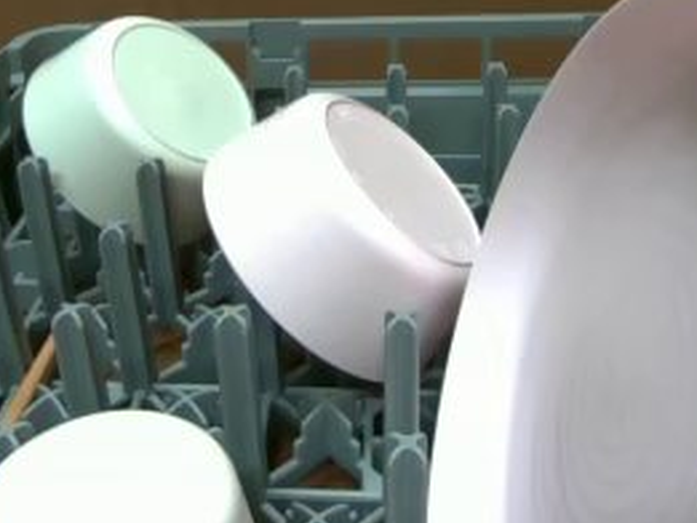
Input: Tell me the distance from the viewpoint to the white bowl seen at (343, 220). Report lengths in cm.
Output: 29.0 cm
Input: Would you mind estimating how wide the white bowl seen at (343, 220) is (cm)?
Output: 10.2 cm
